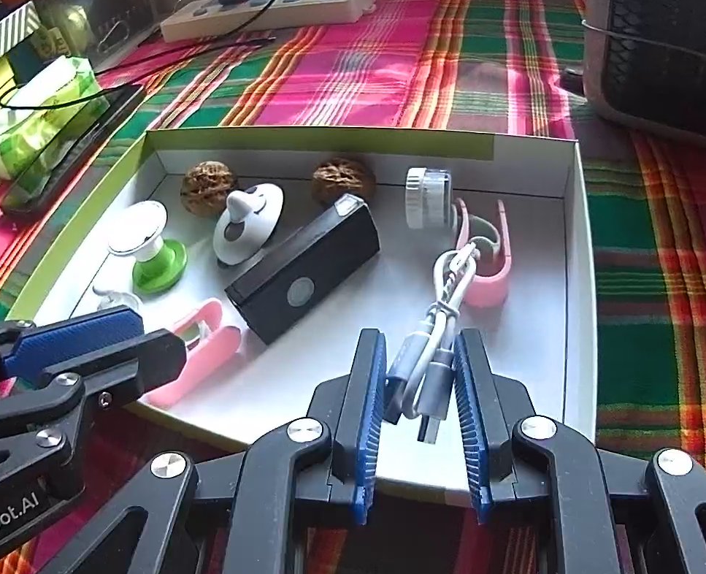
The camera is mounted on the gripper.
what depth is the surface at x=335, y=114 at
273mm

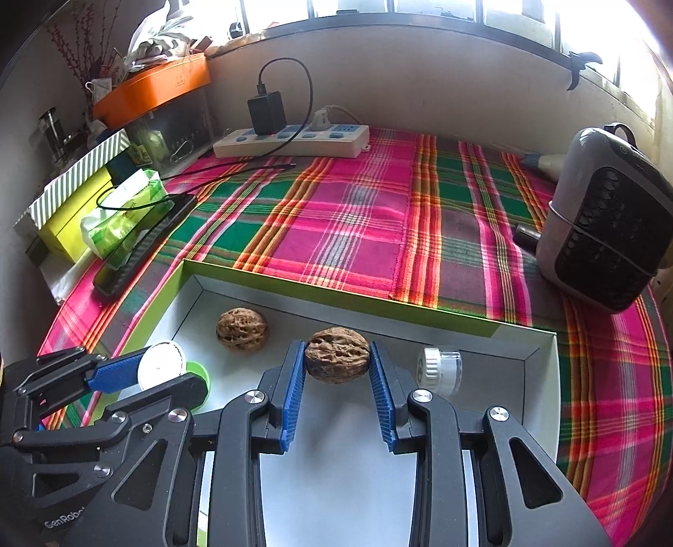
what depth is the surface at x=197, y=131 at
425mm

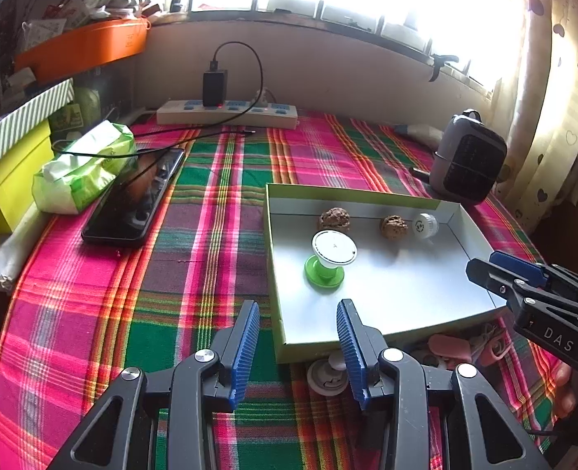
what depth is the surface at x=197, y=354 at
77mm

